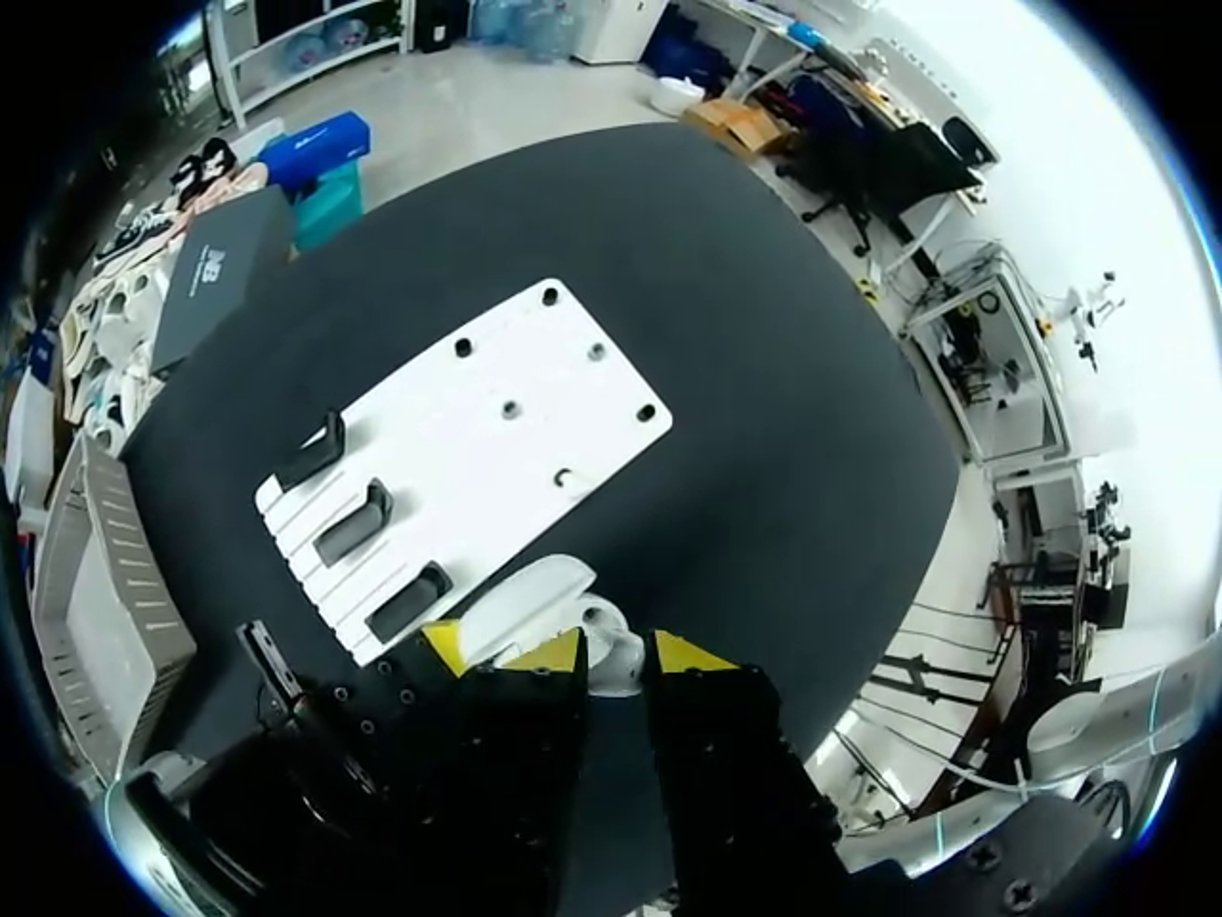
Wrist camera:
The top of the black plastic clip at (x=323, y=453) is 4cm above the table.
